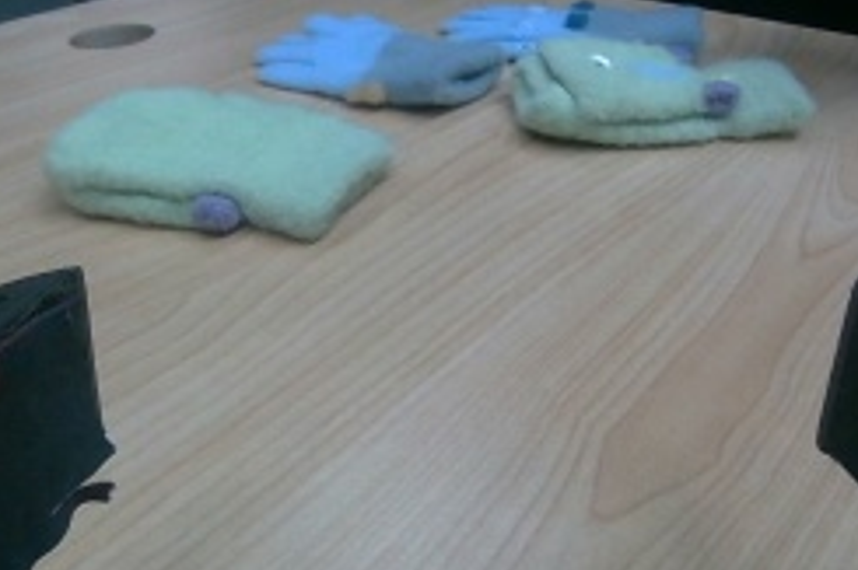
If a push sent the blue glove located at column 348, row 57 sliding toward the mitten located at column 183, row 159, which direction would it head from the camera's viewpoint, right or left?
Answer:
left
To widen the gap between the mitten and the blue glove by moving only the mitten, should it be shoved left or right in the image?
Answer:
left
